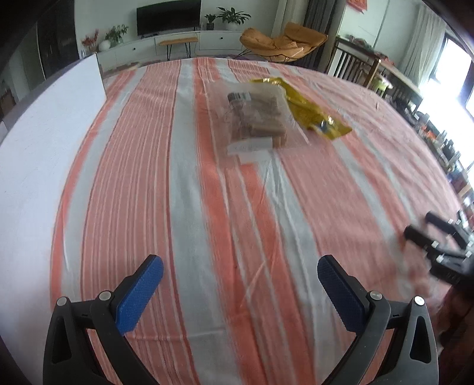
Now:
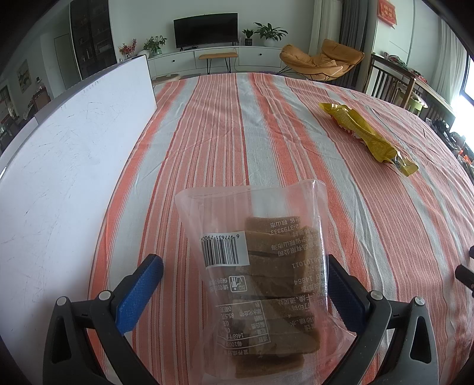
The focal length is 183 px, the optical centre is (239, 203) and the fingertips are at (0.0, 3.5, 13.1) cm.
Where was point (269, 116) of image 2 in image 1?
[200, 95]
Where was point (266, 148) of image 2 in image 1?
[190, 123]
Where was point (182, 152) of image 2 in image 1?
[121, 135]
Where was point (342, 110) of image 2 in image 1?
[273, 83]
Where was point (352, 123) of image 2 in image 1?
[282, 95]
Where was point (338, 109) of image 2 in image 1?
[270, 83]
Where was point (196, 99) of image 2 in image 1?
[140, 87]
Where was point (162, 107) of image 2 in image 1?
[111, 98]
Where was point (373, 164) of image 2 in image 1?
[299, 130]
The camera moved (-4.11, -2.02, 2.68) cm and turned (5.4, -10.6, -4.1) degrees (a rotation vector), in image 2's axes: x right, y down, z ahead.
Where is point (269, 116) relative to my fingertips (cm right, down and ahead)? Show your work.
Same point in image 1: (200, 95)
Lens distortion: too large to triangulate
Depth ≈ 22.0 cm
Right of the camera ≈ 4.0 cm
Down from the camera ≈ -11.6 cm
From the fingertips = (right, down, depth) − fingertips = (4.0, -11.6, 22.0) − (0.0, 3.5, 13.1) = (4.0, -15.1, 8.9) cm
If I closed now, would that point be between the fingertips? no
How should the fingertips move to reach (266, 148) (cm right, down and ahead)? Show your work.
Same point in image 1: (190, 123)
Lens distortion: too large to triangulate
Depth ≈ 17.8 cm
Right of the camera ≈ 2.7 cm
Down from the camera ≈ -5.5 cm
From the fingertips = (right, down, depth) − fingertips = (2.7, -5.5, 17.8) − (0.0, 3.5, 13.1) = (2.7, -9.0, 4.7) cm
If I closed now, would that point be between the fingertips? no
